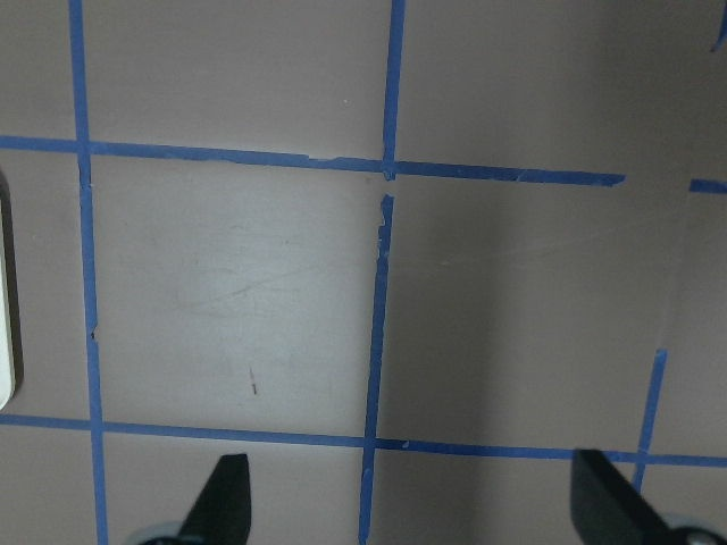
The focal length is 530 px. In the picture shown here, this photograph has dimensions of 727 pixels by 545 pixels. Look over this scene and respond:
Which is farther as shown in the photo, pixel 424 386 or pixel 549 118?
pixel 424 386

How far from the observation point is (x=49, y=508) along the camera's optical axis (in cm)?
48.4

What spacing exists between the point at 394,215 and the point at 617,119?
0.604ft

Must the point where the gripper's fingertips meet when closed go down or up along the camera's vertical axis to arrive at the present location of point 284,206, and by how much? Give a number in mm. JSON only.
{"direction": "up", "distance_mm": 112}

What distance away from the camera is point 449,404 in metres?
0.457

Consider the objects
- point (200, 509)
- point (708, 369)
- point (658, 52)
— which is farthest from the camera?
point (708, 369)

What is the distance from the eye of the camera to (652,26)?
386 mm

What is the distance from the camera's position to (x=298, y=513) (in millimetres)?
483

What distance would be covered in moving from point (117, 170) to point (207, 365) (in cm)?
17.4

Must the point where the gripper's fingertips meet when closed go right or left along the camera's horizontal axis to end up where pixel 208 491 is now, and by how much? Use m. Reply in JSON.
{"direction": "left", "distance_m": 0.050}

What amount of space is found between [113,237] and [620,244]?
410mm

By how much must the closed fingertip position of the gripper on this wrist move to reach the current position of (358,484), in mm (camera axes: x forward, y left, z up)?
(316, 20, -132)

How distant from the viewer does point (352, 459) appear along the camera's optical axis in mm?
470

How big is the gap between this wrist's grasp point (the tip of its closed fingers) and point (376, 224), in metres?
0.280

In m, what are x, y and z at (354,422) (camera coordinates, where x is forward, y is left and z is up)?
(0.462, 0.010, -0.130)

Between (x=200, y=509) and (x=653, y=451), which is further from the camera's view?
(x=653, y=451)

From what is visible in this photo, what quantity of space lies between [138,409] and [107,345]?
6.2 cm

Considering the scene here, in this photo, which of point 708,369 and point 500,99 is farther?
point 708,369

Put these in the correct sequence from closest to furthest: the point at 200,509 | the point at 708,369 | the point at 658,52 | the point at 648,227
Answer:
the point at 200,509 < the point at 658,52 < the point at 648,227 < the point at 708,369

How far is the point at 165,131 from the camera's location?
407 millimetres

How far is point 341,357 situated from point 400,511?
15.9cm

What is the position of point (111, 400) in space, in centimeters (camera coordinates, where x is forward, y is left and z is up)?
(45.9, 22.2, -11.0)

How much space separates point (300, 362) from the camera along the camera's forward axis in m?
0.450

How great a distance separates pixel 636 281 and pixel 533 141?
0.473 feet

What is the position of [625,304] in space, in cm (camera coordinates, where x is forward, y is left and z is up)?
(43.5, -21.4, -2.5)

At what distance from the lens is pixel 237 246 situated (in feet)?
1.402

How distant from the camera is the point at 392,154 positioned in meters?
0.410
